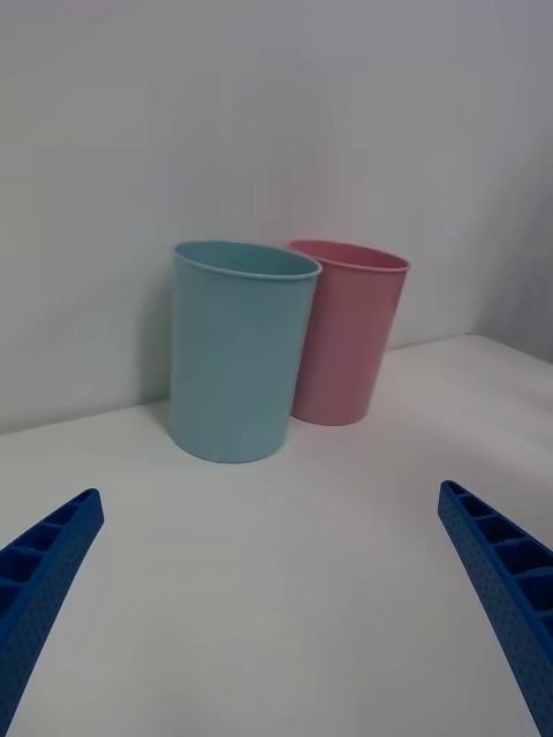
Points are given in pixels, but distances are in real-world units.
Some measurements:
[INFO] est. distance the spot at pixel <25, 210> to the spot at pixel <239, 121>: 26 cm
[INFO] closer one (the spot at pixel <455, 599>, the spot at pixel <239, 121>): the spot at pixel <455, 599>
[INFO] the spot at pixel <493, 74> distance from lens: 77 cm
